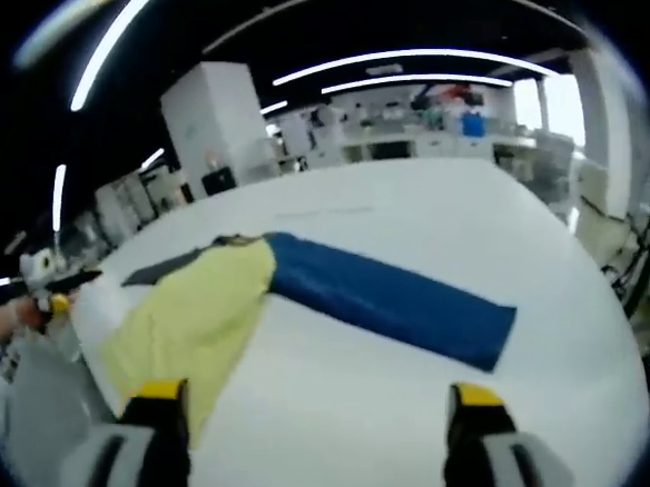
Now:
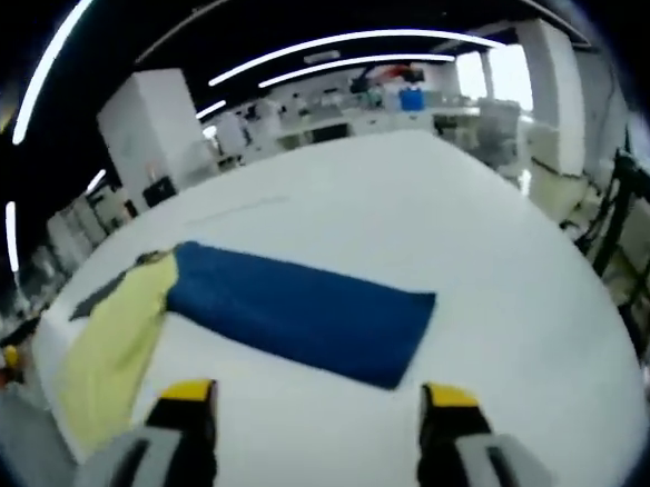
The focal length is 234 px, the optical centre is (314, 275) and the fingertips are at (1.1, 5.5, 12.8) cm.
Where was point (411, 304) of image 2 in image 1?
[497, 314]
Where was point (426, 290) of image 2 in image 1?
[510, 305]
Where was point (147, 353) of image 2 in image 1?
[247, 330]
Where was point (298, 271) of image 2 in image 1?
[407, 276]
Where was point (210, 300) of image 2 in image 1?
[323, 289]
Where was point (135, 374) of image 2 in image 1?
[232, 348]
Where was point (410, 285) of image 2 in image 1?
[495, 300]
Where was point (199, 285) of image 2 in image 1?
[305, 273]
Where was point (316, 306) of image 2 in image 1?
[427, 305]
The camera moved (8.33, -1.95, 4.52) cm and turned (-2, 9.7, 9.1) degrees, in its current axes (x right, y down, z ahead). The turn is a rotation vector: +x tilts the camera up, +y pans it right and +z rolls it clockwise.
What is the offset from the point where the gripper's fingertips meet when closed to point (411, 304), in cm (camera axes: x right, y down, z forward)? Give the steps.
In image 1: (497, 314)
Lens distortion: too large to triangulate
Depth by eye ≈ 17.9 cm
Right of the camera ≈ 7.9 cm
Down from the camera ≈ 2.3 cm
Offset = (right, down, depth) - fingertips = (7.9, 2.3, 17.9) - (1.1, 5.5, 12.8) = (6.8, -3.2, 5.1) cm
Between the fingers? no
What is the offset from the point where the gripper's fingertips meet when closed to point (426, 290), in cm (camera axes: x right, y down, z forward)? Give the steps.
In image 1: (510, 305)
Lens distortion: too large to triangulate
Depth by eye ≈ 18.5 cm
Right of the camera ≈ 9.7 cm
Down from the camera ≈ 1.3 cm
Offset = (right, down, depth) - fingertips = (9.7, 1.3, 18.5) - (1.1, 5.5, 12.8) = (8.6, -4.2, 5.7) cm
Between the fingers? no
